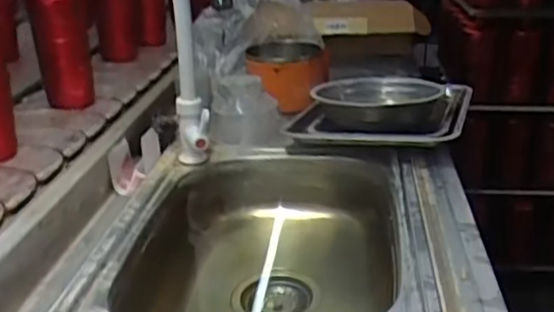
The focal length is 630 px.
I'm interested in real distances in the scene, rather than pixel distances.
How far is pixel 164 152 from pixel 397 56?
628mm

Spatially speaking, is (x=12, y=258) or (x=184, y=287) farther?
(x=184, y=287)

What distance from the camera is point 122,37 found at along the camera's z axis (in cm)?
136.3

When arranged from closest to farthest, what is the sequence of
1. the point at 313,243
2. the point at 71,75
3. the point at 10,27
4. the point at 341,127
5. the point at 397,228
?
1. the point at 397,228
2. the point at 313,243
3. the point at 341,127
4. the point at 71,75
5. the point at 10,27

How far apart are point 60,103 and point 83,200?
343 millimetres

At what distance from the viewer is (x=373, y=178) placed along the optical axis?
2.774 ft

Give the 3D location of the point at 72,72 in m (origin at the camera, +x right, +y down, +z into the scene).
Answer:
(-0.319, -0.130, 1.049)

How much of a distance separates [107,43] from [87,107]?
36.8cm

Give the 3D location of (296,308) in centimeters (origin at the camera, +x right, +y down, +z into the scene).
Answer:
(2.2, 17.0, 69.9)

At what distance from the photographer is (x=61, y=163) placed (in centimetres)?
85.0

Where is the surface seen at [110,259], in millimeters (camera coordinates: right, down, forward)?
(-170, 107, 674)

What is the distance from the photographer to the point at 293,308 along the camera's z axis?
700 mm

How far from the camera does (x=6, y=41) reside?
4.247 ft

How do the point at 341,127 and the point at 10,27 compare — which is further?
the point at 10,27

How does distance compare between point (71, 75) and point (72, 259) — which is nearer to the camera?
point (72, 259)

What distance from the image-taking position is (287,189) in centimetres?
93.9

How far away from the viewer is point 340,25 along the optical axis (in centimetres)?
128.2

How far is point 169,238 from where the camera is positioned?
0.909 meters

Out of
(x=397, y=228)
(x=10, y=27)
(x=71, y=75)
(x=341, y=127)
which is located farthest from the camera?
(x=10, y=27)

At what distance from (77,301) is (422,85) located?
0.620 meters

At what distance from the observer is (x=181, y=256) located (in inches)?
36.72

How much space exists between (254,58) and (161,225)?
325mm

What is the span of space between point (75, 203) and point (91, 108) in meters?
0.329
